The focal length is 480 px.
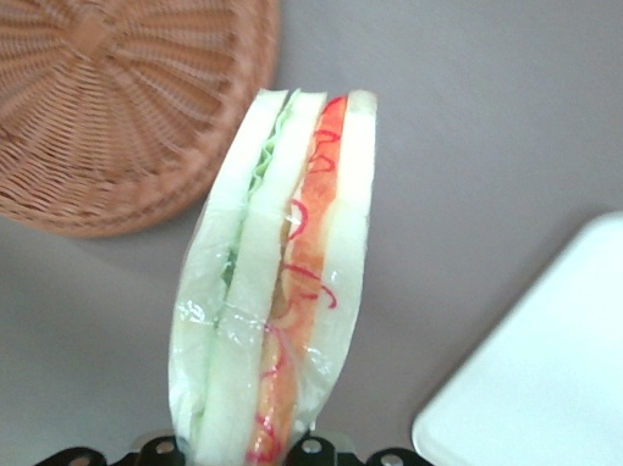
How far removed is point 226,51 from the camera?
0.358 m

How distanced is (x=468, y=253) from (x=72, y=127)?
33.3 centimetres

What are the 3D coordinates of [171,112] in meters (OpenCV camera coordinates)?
(-0.109, -0.093, 0.367)

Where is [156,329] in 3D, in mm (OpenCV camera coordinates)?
(-139, 87, 414)

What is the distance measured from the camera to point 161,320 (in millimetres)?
412

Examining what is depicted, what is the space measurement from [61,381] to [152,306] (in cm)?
12.2

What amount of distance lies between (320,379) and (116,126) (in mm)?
315

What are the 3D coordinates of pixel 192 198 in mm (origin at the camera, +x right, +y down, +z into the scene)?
(-85, -25, 336)

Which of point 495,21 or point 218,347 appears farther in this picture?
point 495,21

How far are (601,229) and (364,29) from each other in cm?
23.8

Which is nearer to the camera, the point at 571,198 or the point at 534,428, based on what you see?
the point at 571,198

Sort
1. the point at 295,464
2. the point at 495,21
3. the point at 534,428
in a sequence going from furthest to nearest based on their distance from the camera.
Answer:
the point at 534,428
the point at 495,21
the point at 295,464

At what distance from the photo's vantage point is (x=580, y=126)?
36.9 centimetres

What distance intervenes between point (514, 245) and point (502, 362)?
100mm

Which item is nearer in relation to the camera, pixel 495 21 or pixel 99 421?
pixel 495 21

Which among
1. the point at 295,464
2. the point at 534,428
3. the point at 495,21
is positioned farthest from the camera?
the point at 534,428

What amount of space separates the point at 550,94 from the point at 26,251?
450 millimetres

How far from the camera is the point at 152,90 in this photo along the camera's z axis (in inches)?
14.33

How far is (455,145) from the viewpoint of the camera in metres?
0.376

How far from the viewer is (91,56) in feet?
1.184

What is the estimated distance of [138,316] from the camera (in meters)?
0.413

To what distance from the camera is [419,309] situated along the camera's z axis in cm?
39.9

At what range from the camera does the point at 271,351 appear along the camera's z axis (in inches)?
4.86
